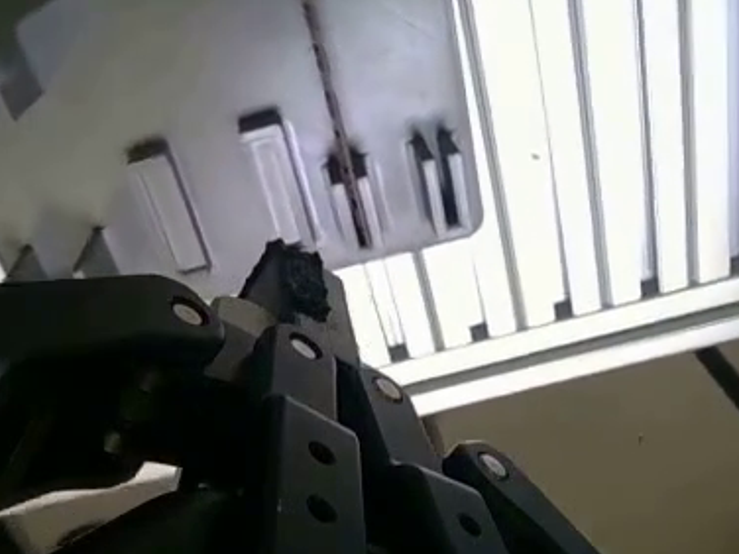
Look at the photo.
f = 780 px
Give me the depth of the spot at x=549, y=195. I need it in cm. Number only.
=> 35.0
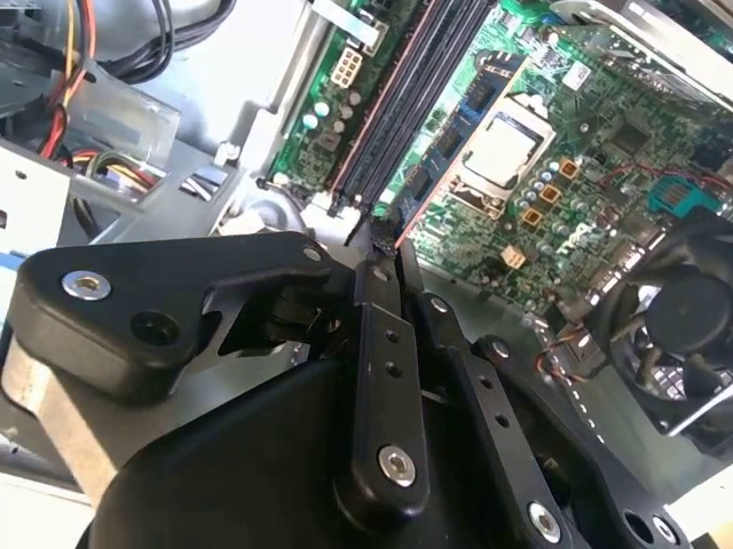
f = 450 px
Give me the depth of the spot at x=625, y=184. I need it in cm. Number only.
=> 29.3
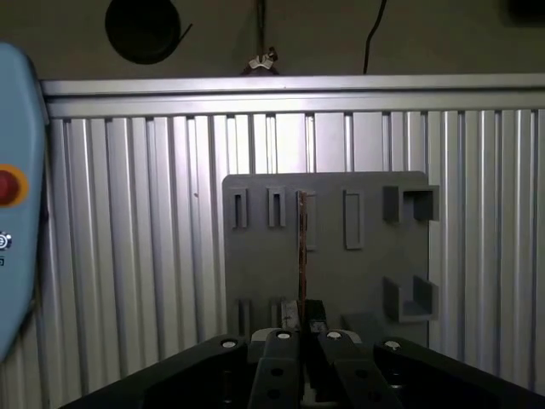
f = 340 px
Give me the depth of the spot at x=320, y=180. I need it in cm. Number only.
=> 33.2
